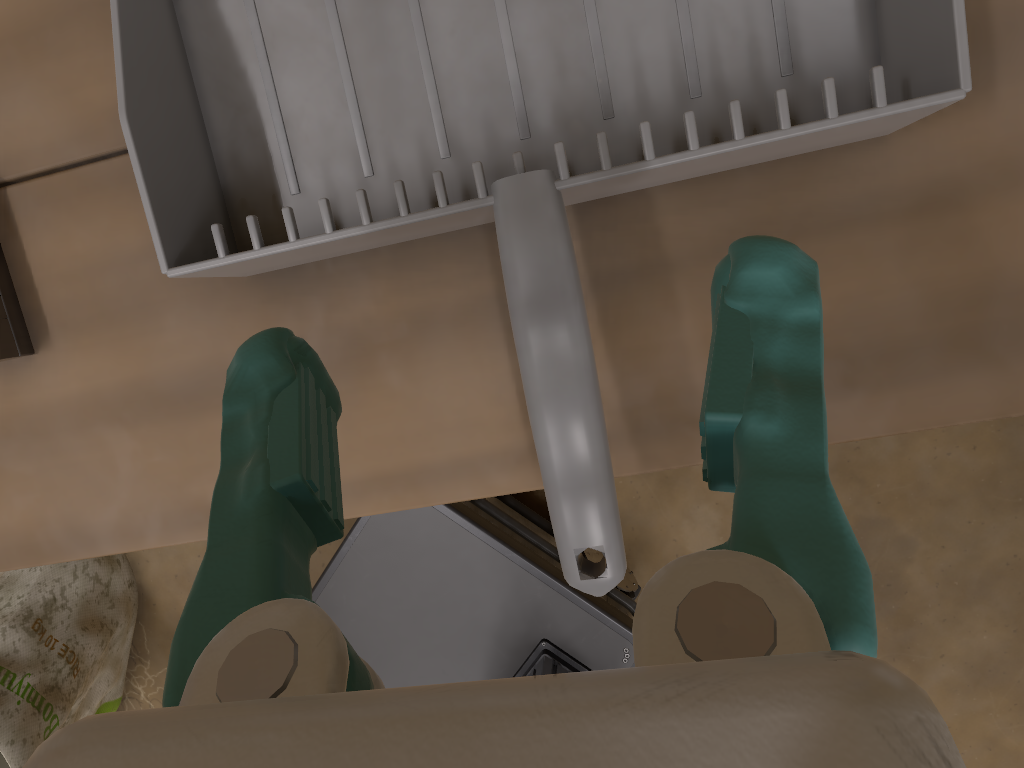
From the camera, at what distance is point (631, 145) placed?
0.745ft

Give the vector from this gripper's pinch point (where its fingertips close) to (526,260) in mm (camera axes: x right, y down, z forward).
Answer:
(4, -26, 66)

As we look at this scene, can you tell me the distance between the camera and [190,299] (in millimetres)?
263

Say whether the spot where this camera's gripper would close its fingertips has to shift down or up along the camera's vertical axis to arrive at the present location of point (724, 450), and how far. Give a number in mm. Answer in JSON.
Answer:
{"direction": "down", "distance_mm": 19}

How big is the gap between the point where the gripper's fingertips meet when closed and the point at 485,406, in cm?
13.3

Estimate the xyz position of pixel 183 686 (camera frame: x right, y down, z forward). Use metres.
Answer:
(-0.038, 0.035, 0.074)

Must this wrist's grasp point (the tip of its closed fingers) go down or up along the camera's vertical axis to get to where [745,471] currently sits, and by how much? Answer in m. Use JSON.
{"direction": "down", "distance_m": 0.021}

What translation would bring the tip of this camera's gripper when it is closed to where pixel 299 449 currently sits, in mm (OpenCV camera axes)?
(-32, 20, -24)

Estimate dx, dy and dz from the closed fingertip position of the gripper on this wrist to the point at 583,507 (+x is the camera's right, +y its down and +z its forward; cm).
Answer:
(2.2, 4.7, 7.0)

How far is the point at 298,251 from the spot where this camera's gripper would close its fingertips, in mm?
117

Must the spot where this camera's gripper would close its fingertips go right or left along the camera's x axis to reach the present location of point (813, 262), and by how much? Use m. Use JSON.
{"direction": "right", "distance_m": 0.048}

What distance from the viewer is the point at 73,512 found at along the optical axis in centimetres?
28.9

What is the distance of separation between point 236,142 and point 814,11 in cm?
21.0

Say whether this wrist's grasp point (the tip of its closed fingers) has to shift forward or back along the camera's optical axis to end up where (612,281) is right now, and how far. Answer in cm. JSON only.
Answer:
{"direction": "forward", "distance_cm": 11.6}

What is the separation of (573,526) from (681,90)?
152 mm

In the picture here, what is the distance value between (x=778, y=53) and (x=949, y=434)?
3.320ft

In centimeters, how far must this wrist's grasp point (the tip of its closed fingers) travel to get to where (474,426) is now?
13.7

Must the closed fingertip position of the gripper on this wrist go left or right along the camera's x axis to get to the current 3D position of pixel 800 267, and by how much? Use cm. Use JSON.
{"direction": "right", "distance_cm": 4.5}

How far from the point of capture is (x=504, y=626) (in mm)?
900

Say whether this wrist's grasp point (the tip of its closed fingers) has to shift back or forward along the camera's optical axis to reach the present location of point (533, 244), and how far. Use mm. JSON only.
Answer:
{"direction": "forward", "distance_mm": 66}
